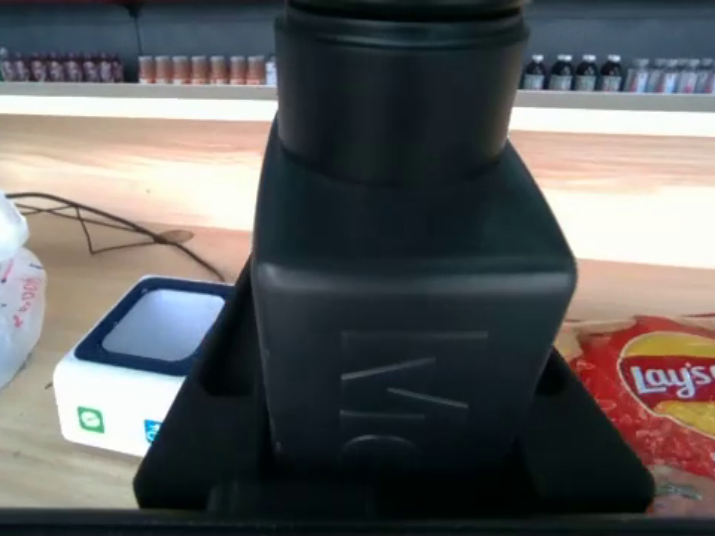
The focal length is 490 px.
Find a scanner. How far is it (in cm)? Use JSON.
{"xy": [146, 387], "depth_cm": 27.3}
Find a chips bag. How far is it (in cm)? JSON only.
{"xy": [697, 410], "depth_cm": 23.4}
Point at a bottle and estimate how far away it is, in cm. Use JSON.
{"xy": [399, 300], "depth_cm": 5.3}
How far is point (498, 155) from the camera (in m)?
0.066
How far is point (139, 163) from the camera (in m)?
0.611
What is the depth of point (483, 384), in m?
0.061
